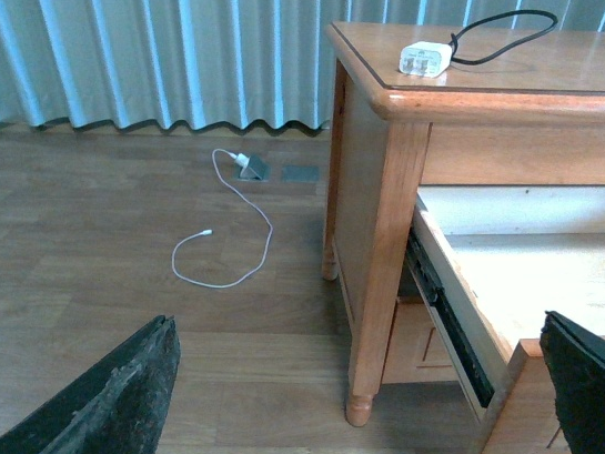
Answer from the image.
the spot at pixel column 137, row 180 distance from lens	140 centimeters
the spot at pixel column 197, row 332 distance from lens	84 centimeters
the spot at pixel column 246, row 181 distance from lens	141 centimeters
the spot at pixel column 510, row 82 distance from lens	40 centimeters
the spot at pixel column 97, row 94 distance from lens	170 centimeters
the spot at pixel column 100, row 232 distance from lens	113 centimeters
